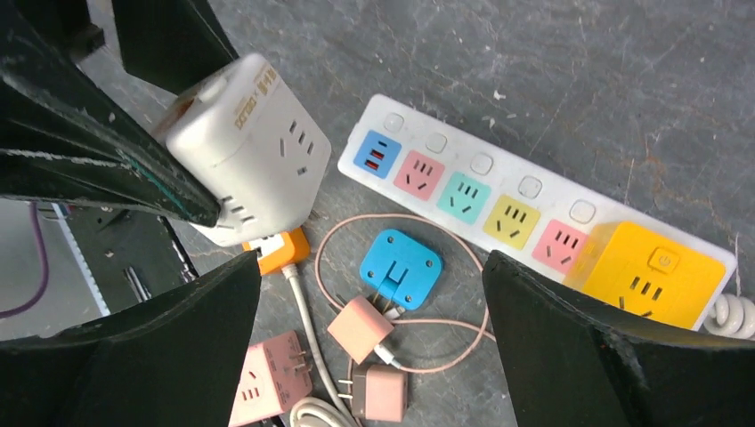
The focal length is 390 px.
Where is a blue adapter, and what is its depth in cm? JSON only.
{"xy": [401, 267], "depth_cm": 33.8}
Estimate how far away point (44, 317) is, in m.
0.466
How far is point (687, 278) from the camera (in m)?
0.218
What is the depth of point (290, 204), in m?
0.156
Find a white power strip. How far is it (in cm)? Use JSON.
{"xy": [397, 135], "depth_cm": 33.4}
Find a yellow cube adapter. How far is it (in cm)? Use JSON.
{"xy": [640, 271], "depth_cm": 22.5}
